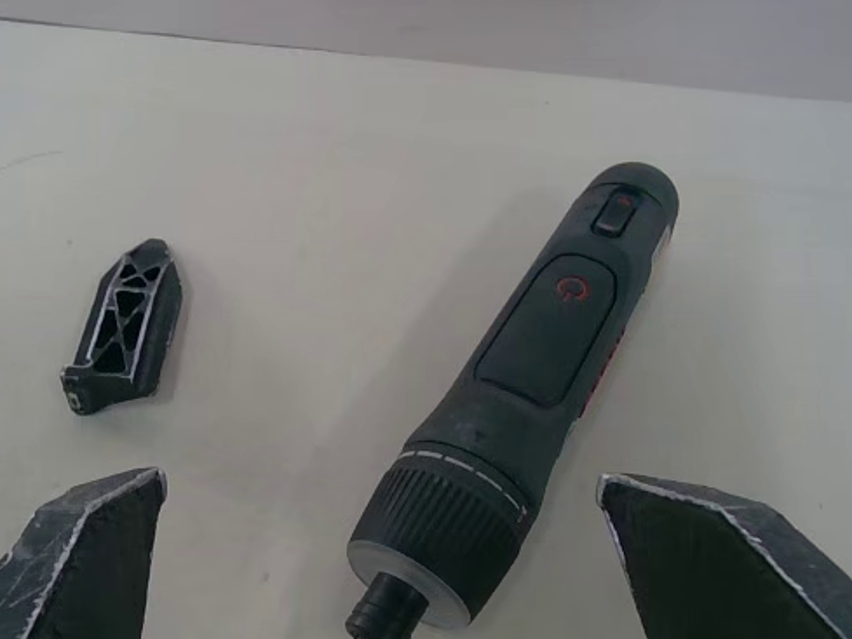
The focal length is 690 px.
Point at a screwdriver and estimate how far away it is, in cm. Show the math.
Location: (448, 517)
Edges: (410, 438), (538, 509)
Apparent size = sqrt((538 - 410)^2 + (509 - 438)^2) = 146 px
True size ≈ 3.2 cm
Distance from the camera = focal length * true size / apparent size = 690 * 3.2 / 146 = 15.1 cm
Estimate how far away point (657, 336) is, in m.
0.214
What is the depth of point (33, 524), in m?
0.074
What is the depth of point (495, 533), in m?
0.140
